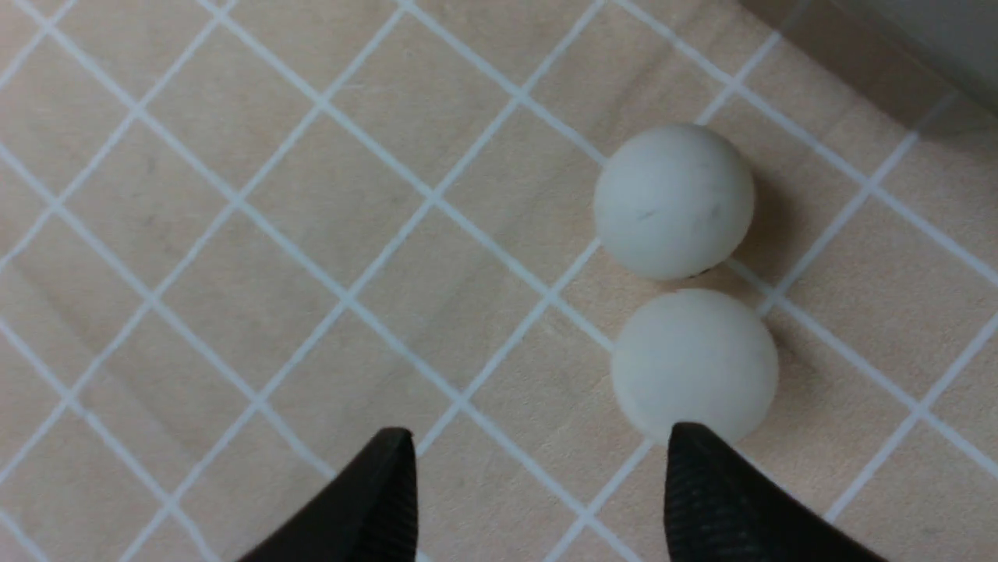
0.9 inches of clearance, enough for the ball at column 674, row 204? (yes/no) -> no
